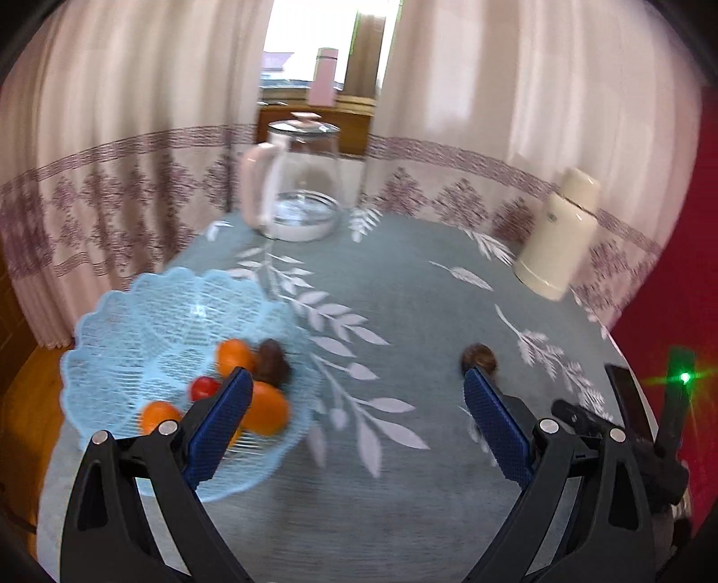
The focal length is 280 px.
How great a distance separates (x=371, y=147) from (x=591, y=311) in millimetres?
583

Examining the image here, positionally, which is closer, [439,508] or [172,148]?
[439,508]

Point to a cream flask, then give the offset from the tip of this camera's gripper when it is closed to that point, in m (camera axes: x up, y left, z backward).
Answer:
(560, 233), offset (0.141, -0.361, -0.251)

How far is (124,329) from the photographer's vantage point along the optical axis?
194 mm

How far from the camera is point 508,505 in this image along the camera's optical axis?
0.16 meters

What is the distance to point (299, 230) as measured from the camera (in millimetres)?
442

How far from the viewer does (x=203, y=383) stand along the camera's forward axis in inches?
7.37

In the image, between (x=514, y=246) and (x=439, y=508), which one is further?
(x=514, y=246)

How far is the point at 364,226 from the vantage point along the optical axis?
1.714ft

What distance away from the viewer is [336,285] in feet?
1.19

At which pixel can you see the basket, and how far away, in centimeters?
(134, 314), 20.6 centimeters

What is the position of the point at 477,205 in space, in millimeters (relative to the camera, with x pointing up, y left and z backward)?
(216, -297, -606)

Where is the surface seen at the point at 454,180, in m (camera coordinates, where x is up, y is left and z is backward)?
(0.270, -0.235, -0.591)

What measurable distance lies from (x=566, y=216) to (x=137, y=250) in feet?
3.46

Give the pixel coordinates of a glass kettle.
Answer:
[298,179]

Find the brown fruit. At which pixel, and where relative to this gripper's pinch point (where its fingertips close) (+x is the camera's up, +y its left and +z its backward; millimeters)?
(479, 356), offset (-33, -133, -141)

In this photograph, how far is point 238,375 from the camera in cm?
10.0

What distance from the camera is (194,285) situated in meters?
0.25

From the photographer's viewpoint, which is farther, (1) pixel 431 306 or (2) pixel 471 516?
(1) pixel 431 306

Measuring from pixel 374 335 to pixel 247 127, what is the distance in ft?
1.82

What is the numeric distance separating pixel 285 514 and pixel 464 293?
1.193 ft
